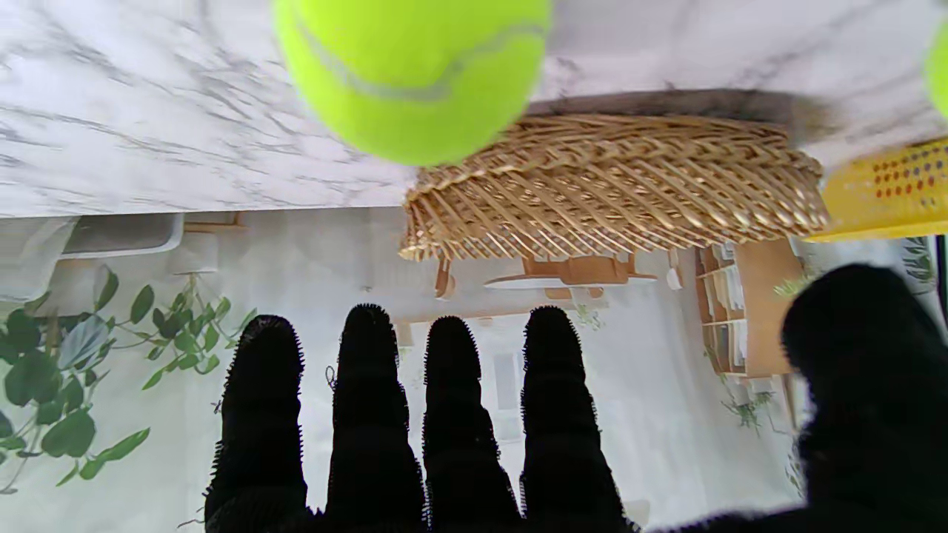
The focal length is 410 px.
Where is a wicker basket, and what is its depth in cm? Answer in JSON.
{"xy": [594, 183], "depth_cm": 21.7}
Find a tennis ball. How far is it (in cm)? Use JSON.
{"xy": [416, 69], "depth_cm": 8.0}
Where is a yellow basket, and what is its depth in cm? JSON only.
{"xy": [886, 193], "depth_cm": 33.8}
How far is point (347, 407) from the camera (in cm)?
9.8
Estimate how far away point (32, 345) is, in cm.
58.2
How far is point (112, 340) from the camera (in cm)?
60.3
